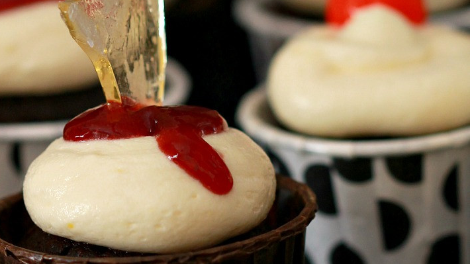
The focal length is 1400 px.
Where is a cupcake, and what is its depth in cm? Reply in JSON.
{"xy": [147, 245], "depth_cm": 24.7}
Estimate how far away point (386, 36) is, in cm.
30.8
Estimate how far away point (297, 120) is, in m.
0.31
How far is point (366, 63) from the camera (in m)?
0.30
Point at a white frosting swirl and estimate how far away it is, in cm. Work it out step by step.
Position in the image: (146, 194)
Endpoints: (23, 194), (273, 196)
Apparent size = sqrt((273 - 23)^2 + (196 - 194)^2) = 250 px
True size ≈ 4.5 cm
Depth = focal length * true size / apparent size = 1400 * 4.5 / 250 = 25.2 cm
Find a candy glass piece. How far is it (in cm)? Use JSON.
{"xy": [123, 16], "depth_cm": 26.2}
